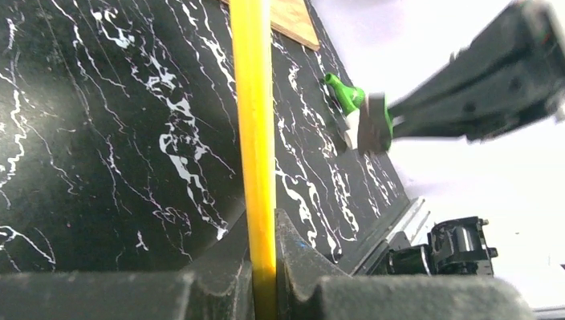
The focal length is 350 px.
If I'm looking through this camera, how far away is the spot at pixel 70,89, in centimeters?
Estimated at 27.2 cm.
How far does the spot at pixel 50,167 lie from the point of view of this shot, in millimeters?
It's about 237 mm away.
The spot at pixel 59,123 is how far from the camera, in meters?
It's roughly 0.254 m from the lens.
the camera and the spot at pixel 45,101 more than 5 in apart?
yes
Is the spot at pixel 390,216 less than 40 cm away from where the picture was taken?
no
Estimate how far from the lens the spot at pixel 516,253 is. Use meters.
I'd estimate 0.448 m.
